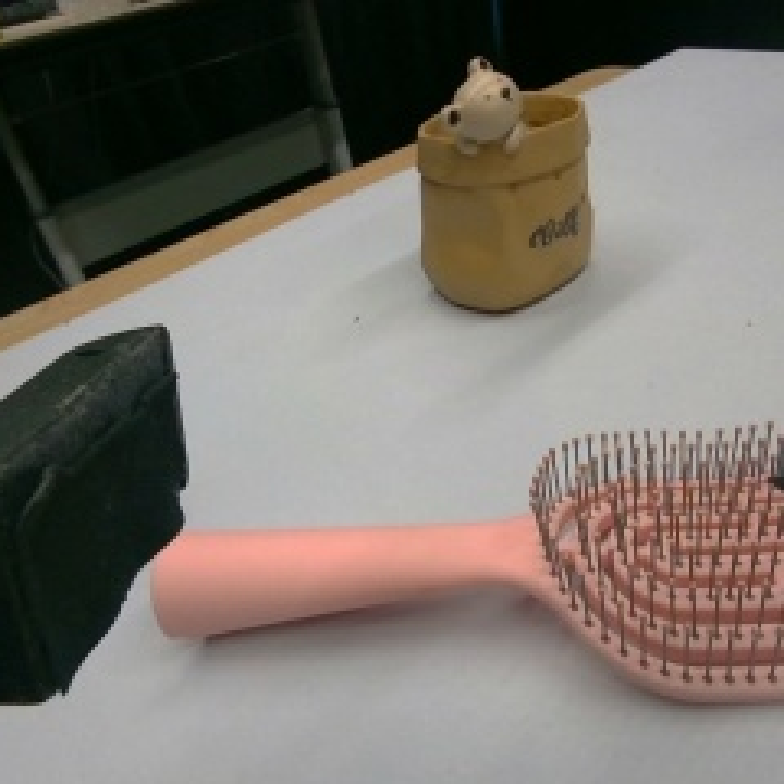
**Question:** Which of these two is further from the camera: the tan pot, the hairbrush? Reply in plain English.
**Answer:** the tan pot

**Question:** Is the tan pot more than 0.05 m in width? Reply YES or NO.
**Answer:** YES

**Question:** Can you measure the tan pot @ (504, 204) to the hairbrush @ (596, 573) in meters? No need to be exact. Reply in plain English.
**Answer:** Estimated: 0.17 m.

